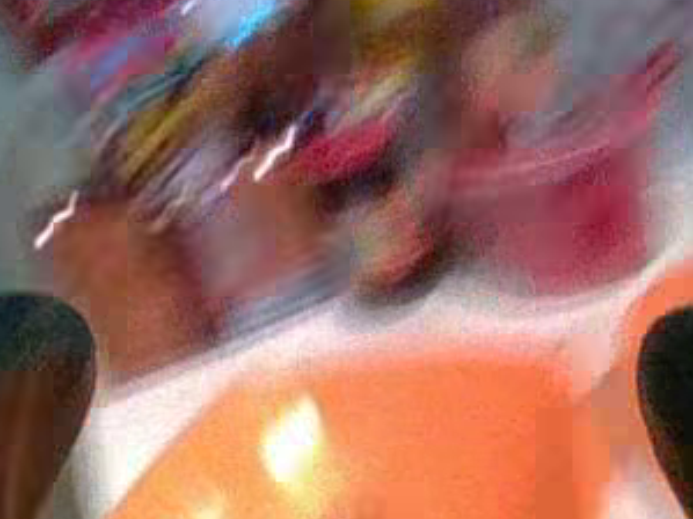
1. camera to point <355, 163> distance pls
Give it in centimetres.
53.8 centimetres
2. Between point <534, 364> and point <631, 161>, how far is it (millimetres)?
174 millimetres
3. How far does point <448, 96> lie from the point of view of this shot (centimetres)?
54.5 centimetres
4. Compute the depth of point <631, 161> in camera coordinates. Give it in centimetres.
48.9 centimetres
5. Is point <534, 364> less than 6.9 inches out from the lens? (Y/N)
N
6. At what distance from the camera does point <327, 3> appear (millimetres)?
562 millimetres
